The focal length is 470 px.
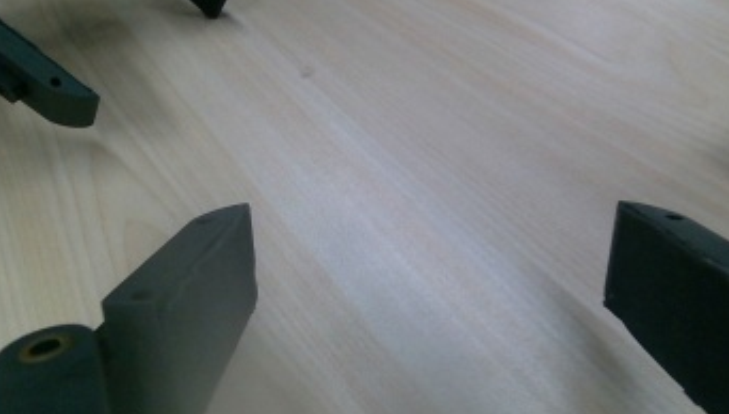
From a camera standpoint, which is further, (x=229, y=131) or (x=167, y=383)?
(x=229, y=131)

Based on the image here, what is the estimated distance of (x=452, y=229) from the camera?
131 mm

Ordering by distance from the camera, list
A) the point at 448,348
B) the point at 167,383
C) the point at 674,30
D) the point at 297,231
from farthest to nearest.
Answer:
the point at 674,30 → the point at 297,231 → the point at 448,348 → the point at 167,383

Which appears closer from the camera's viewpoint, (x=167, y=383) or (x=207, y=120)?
(x=167, y=383)

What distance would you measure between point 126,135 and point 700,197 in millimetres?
190

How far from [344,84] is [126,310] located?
0.127 metres

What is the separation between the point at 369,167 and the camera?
0.149 meters

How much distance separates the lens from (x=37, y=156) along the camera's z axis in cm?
17.7

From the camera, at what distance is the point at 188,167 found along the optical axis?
16.2cm

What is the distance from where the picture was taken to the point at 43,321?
13.7 cm

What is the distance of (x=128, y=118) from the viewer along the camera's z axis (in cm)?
18.1

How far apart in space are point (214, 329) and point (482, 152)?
0.098 meters

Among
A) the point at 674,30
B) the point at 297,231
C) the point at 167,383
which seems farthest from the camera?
the point at 674,30

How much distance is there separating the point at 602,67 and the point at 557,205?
2.47 inches

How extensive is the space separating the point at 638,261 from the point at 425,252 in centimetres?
5.7

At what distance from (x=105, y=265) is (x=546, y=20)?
17.8 cm

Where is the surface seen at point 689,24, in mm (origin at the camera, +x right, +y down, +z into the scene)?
(120, -67, 162)

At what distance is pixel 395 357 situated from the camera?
0.114m

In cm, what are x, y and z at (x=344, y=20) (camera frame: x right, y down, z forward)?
(-0.8, -7.9, 19.4)

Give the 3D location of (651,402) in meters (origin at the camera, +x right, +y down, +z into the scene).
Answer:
(0.064, 0.043, 0.100)

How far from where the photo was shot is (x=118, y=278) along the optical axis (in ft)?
0.462

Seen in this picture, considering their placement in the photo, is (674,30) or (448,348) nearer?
(448,348)

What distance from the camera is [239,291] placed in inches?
3.59
